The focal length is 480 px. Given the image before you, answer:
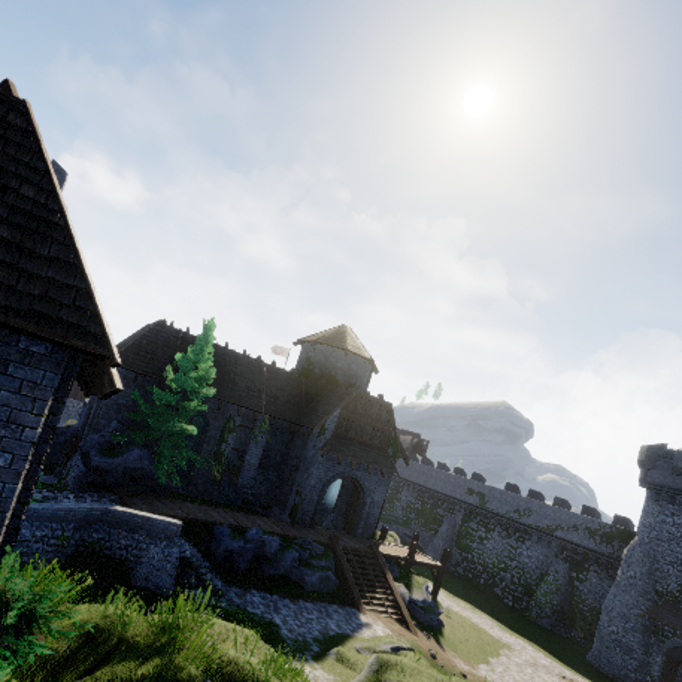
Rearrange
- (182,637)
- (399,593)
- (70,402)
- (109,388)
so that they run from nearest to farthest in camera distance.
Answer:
(109,388)
(182,637)
(399,593)
(70,402)

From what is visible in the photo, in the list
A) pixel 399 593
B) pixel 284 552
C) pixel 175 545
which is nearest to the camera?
pixel 175 545

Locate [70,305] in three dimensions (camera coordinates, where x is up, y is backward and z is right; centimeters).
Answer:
(42, -588, -343)

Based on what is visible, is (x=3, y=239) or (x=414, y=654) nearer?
(x=3, y=239)

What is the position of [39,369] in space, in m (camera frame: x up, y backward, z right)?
(-0.39, -5.85, -3.88)

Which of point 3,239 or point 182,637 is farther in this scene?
point 182,637

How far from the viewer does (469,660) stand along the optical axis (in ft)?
85.6

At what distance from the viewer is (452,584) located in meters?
44.8

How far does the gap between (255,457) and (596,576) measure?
104 feet

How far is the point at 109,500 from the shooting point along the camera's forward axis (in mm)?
20061

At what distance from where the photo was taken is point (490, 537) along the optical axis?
49.1m

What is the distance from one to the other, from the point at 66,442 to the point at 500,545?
4134 centimetres

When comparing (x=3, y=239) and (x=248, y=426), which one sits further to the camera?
(x=248, y=426)

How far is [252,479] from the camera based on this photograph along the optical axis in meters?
29.2

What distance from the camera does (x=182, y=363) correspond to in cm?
2422

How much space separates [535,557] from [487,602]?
6697 mm

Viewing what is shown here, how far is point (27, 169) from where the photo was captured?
659cm

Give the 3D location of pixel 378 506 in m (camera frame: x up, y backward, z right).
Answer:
(-11.13, -30.86, 2.38)

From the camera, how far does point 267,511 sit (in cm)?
2957

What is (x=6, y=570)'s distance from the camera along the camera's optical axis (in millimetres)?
4406

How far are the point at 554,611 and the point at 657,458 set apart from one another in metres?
15.7

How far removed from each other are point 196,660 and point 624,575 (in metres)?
39.0

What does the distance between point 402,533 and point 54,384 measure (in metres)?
53.6
